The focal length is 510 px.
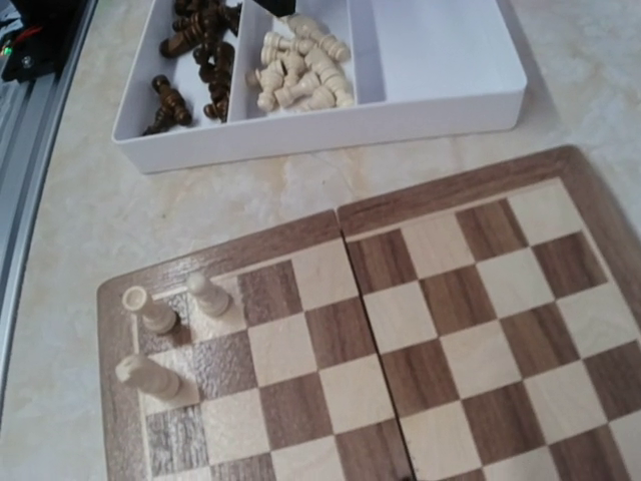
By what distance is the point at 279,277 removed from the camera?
261 millimetres

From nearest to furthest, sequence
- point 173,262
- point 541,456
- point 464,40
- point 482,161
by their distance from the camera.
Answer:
point 541,456 → point 173,262 → point 482,161 → point 464,40

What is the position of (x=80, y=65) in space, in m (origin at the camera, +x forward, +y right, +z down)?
(0.432, -0.217, -0.161)

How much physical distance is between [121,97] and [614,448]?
1.340ft

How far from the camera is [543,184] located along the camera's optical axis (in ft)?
0.853

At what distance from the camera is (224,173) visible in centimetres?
33.5

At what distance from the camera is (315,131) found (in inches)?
12.23

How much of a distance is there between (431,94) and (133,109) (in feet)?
0.683

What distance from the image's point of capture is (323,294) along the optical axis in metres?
0.252

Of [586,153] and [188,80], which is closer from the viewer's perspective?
[586,153]

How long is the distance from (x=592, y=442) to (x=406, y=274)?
11.6cm

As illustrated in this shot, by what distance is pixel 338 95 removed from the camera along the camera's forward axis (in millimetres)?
335

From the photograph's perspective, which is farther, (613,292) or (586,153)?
(586,153)

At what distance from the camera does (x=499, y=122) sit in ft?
0.998

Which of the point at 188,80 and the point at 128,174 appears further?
the point at 188,80

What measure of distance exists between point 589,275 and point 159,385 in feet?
0.695

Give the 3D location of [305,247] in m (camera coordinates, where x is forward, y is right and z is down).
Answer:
(0.267, -0.005, 0.003)

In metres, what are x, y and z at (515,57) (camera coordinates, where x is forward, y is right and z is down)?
(0.297, 0.125, -0.114)

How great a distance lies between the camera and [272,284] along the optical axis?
260 mm

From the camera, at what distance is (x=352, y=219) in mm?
270

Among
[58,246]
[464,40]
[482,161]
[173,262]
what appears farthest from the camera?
[464,40]

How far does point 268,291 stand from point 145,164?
0.473 ft

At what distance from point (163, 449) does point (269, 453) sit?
53mm
